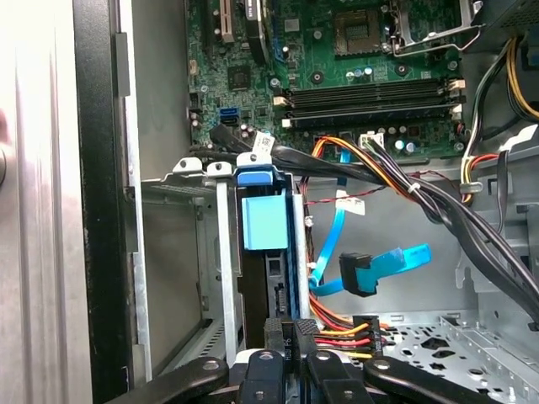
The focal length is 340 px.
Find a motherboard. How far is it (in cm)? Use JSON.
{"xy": [298, 71], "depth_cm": 30.8}
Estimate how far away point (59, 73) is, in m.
0.353
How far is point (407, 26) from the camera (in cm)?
28.9
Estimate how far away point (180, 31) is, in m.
0.310
